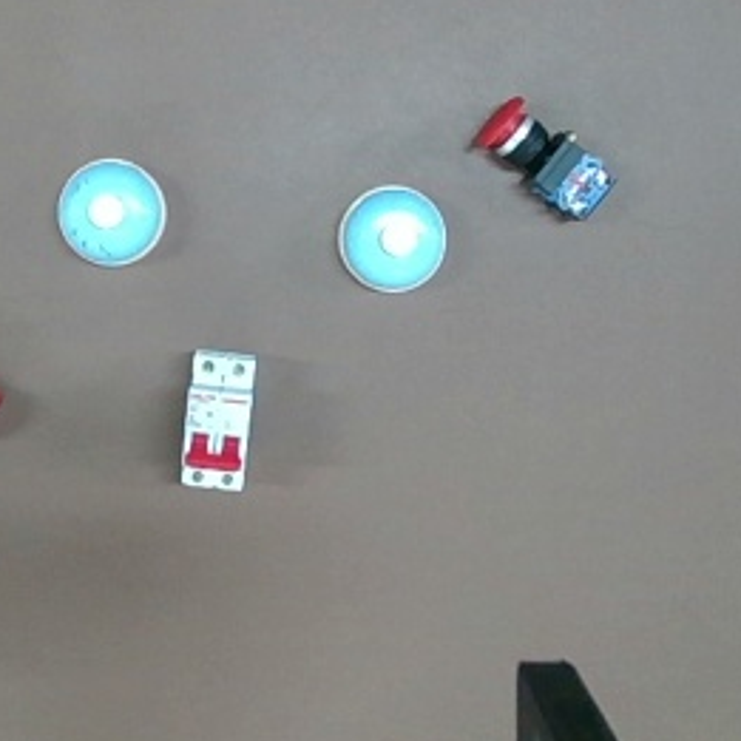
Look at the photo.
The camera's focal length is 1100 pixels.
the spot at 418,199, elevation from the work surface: 2cm
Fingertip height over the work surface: 51cm
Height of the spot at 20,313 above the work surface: 0cm
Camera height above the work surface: 67cm
